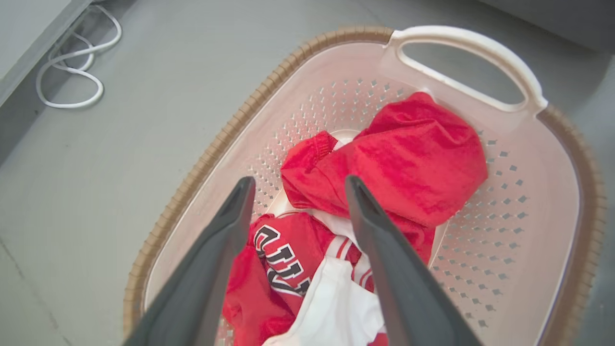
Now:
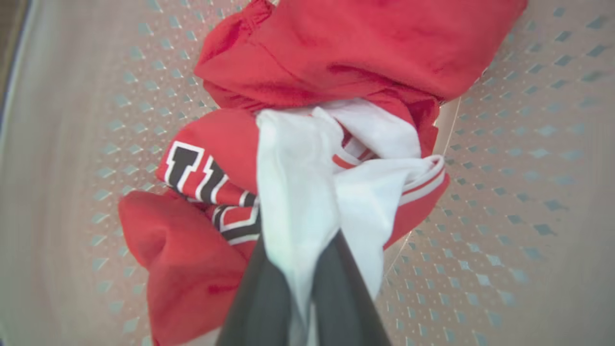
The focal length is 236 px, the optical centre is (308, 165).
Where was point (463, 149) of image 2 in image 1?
[445, 260]
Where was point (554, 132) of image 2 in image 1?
[496, 260]
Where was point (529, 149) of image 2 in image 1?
[483, 269]
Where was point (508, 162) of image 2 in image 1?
[470, 275]
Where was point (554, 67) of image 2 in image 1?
[500, 220]
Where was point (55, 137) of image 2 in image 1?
[206, 193]
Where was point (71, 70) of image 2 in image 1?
[228, 162]
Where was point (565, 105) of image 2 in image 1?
[503, 245]
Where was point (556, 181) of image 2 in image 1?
[493, 292]
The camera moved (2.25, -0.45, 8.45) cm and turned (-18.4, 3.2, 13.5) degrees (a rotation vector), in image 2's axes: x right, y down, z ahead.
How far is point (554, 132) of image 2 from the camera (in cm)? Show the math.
Same point in image 1: (496, 260)
Lens distortion: too large to triangulate
Depth by eye ≈ 10.8 cm
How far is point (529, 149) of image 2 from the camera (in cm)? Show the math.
Same point in image 1: (483, 269)
Lens distortion: too large to triangulate
Depth by eye ≈ 11.8 cm
